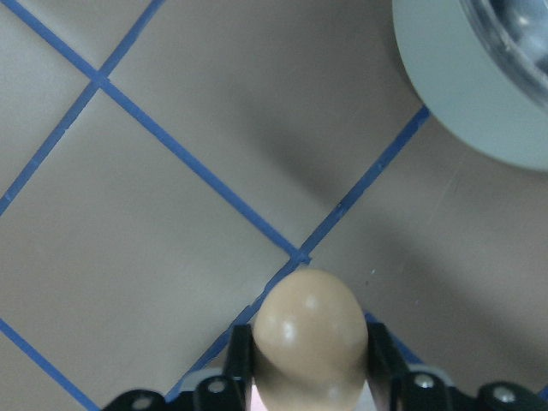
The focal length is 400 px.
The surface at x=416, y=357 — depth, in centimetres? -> 34.5 cm
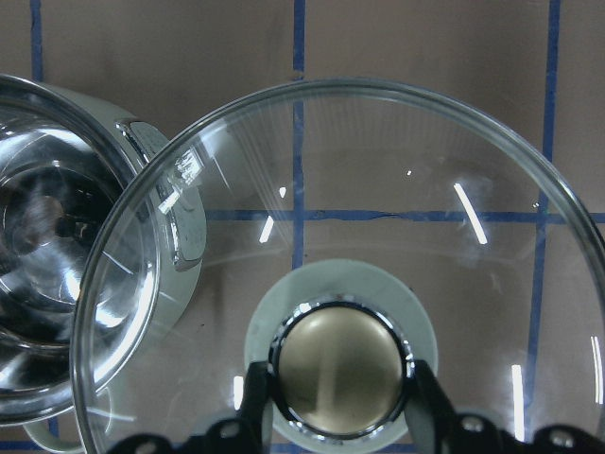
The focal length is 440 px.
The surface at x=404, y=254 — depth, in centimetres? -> 42.3 cm
